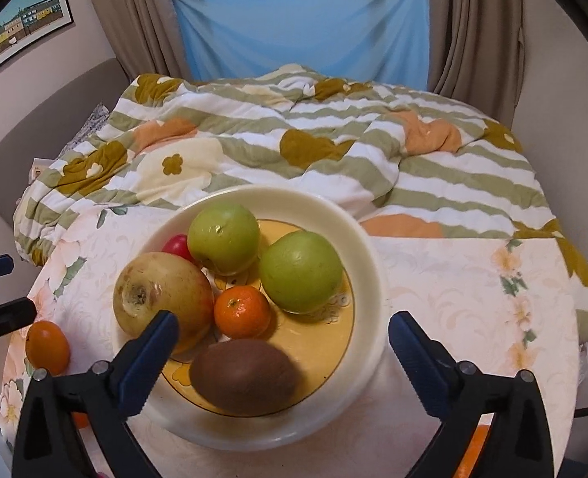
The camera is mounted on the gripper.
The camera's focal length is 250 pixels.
Depth comparison of the brown kiwi located at (245,375) and the yellowish pomegranate located at (163,295): the farther is the yellowish pomegranate.
The range from the camera to the cream bowl located at (367,258) is 164 millimetres.
The red fruit located at (177,246) lies at roughly 187 millimetres from the camera.
The distance of the brown kiwi located at (245,375) from the red fruit located at (177,246) is about 122 millimetres.
The spot at pixel (415,280) lies at roughly 183 millimetres from the camera.
The distance between the camera and the small mandarin located at (243,311) comes out to 146 millimetres.
The estimated depth of the spot at pixel (283,261) from the camera is 147 millimetres.
